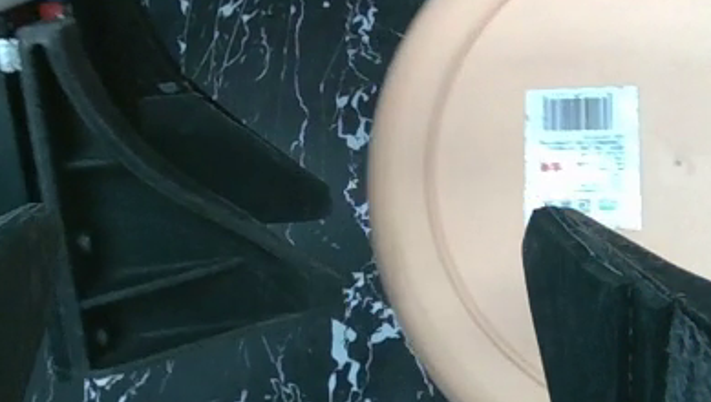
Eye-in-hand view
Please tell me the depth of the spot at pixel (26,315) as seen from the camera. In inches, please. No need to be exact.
5 inches
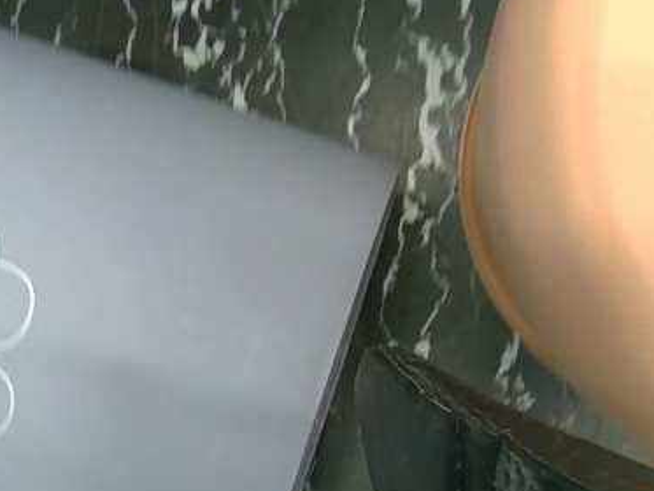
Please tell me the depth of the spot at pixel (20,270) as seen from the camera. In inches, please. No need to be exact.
8 inches
